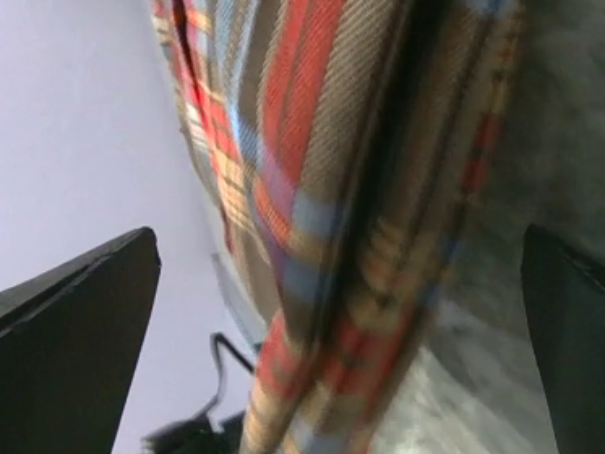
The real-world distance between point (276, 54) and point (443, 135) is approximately 3.4 centimeters.
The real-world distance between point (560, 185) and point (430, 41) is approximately 5.0 centimeters.
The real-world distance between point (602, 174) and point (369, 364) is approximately 6.1 centimeters.
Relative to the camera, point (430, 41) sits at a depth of 9.8 centimeters.
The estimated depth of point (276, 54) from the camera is 11.4 centimeters.
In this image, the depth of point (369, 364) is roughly 13.7 centimeters.
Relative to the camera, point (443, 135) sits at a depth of 10.4 centimeters.
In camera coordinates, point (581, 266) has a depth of 11.3 centimeters.
